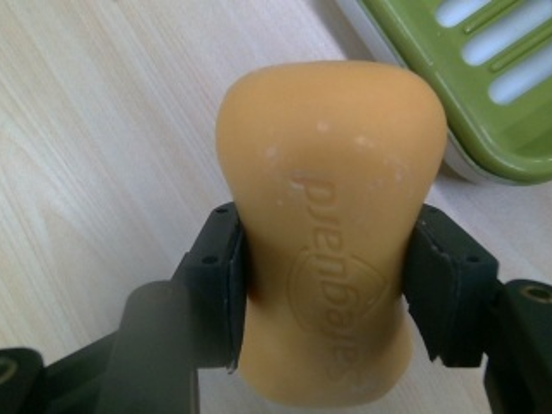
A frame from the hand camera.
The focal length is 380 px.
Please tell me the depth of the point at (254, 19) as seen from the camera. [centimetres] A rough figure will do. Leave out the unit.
15
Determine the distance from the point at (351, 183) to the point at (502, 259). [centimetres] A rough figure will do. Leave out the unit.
11
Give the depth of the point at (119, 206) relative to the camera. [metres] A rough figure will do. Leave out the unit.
0.16
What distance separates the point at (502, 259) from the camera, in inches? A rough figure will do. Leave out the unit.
6
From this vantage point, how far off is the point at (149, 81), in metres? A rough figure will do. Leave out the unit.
0.16
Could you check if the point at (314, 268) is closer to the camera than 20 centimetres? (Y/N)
Y
